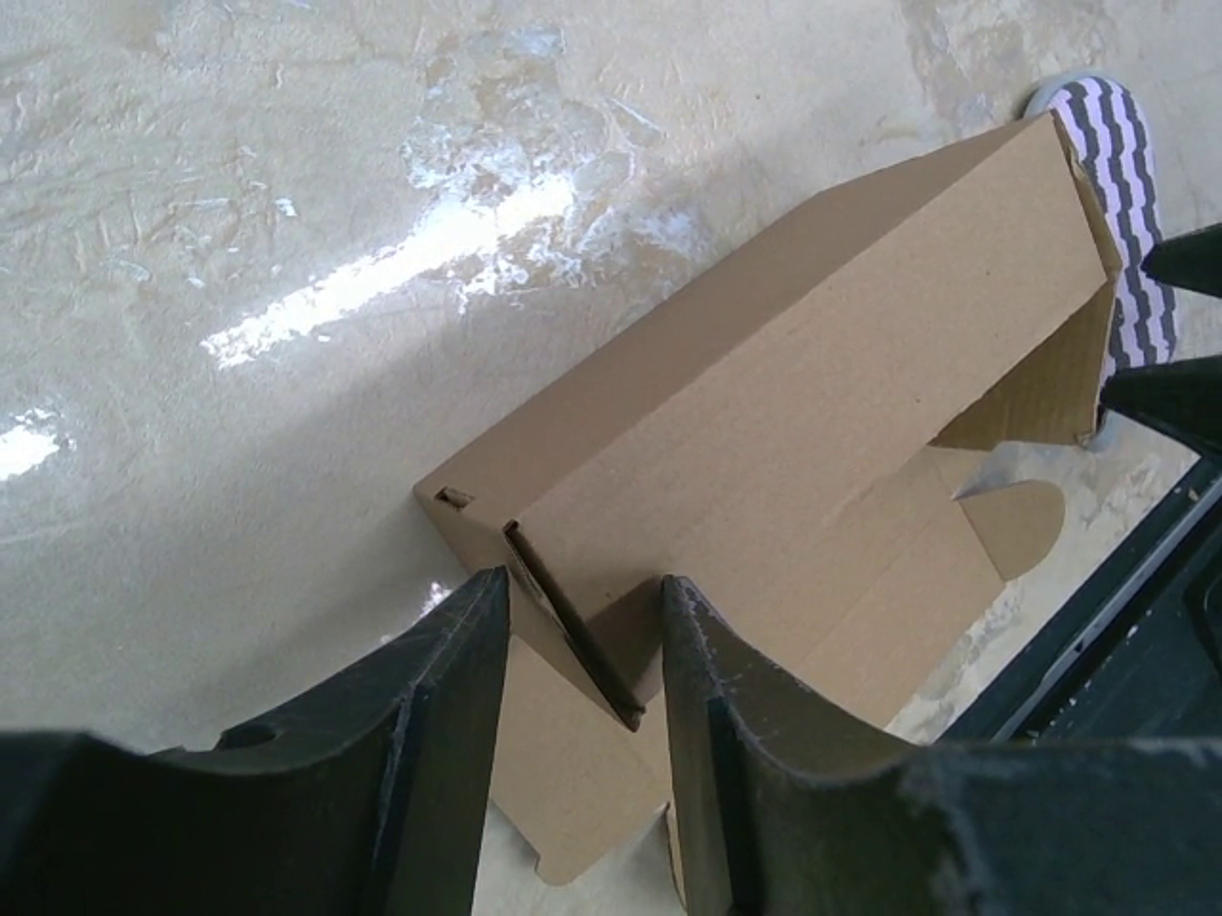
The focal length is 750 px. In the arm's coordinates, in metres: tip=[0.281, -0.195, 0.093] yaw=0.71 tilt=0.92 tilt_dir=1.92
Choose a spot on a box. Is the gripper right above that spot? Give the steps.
Box: at (736, 447)
Where the gripper would land: (582, 586)
Gap right in the picture ≈ 0.031 m
Gap up in the picture ≈ 0.028 m
Picture right, in the arm's axes = (cos(yaw), sin(yaw)) = (cos(0.71), sin(0.71)) = (0.758, 0.652)
Picture up, in the arm's axes = (-sin(yaw), cos(yaw)) = (-0.652, 0.758)
Move = gap right · picture right + gap up · picture up = 0.031 · (0.758, 0.652) + 0.028 · (-0.652, 0.758) = (0.005, 0.041) m
Goal = tip + move = (0.281, -0.195) + (0.005, 0.041) = (0.286, -0.154) m
Distance to move = √(0.005² + 0.041²) = 0.041 m
Lined up (within 0.02 m)? 0.041 ≥ 0.02, so no
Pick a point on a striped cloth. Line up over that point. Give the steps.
Striped cloth: at (1100, 113)
Where the gripper would land: (582, 586)
Gap right in the picture ≈ 0.272 m
Gap up in the picture ≈ 0.178 m
Picture right, in the arm's axes = (cos(yaw), sin(yaw)) = (cos(0.71), sin(0.71)) = (0.758, 0.652)
Picture up, in the arm's axes = (-sin(yaw), cos(yaw)) = (-0.652, 0.758)
Move = gap right · picture right + gap up · picture up = 0.272 · (0.758, 0.652) + 0.178 · (-0.652, 0.758) = (0.090, 0.312) m
Goal = tip + move = (0.281, -0.195) + (0.090, 0.312) = (0.371, 0.117) m
Distance to move = √(0.090² + 0.312²) = 0.325 m
Lined up already (within 0.02 m)? 0.325 ≥ 0.02, so no
